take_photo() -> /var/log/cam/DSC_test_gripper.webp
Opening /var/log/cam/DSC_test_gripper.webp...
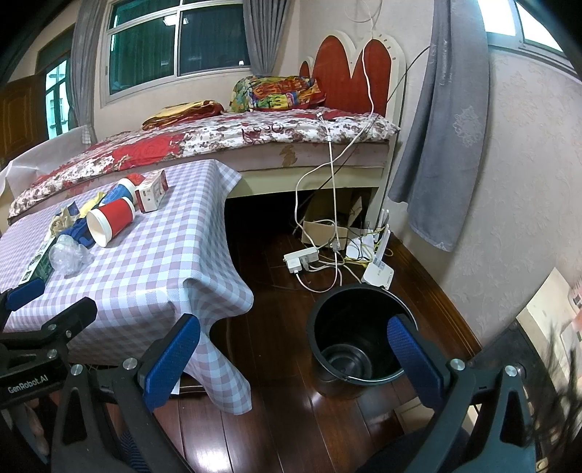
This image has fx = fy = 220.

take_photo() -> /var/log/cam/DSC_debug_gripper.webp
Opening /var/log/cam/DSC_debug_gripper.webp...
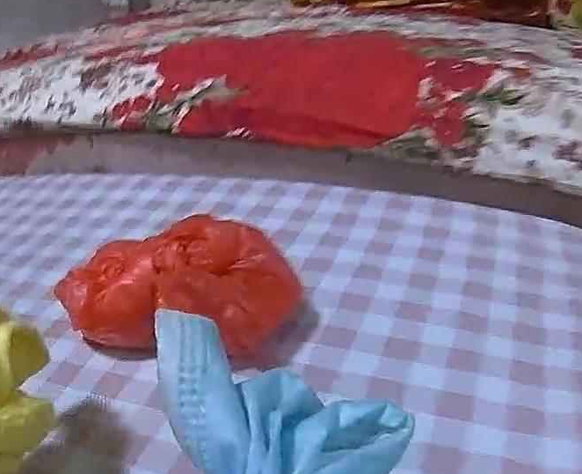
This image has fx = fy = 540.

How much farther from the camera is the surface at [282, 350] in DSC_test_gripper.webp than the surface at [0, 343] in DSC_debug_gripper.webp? 17.8 inches
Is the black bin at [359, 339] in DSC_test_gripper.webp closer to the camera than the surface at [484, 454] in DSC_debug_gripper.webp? no
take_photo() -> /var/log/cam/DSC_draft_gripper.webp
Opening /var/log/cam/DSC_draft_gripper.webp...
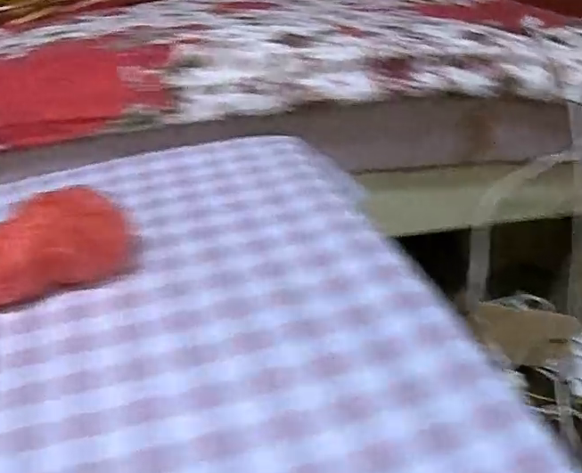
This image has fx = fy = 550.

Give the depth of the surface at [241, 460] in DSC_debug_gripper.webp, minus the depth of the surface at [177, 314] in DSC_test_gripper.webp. -4.8 inches
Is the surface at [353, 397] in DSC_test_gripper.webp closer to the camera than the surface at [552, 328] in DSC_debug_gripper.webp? no
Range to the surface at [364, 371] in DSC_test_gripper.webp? about 21.2 inches
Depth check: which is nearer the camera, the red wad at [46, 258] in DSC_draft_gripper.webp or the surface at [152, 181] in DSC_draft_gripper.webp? the red wad at [46, 258] in DSC_draft_gripper.webp
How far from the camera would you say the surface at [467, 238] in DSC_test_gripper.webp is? about 22.0 inches
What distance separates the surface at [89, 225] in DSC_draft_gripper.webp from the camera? about 12.2 inches
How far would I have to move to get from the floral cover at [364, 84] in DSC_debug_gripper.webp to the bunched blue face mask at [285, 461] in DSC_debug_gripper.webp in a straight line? about 14.2 inches
